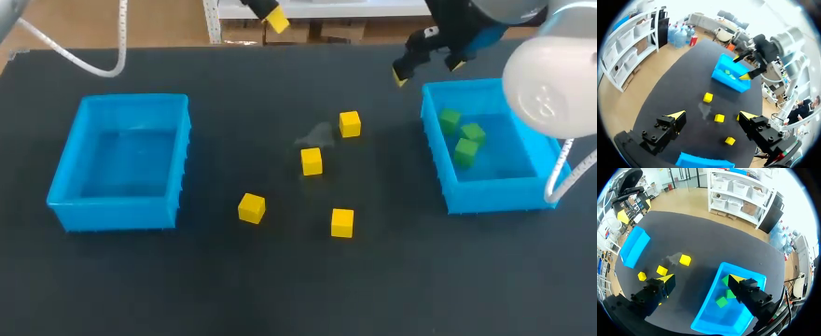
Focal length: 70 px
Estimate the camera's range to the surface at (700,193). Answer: ~200.7 cm
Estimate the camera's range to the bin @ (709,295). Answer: ~16.1 cm
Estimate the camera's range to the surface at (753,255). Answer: ~27.4 cm
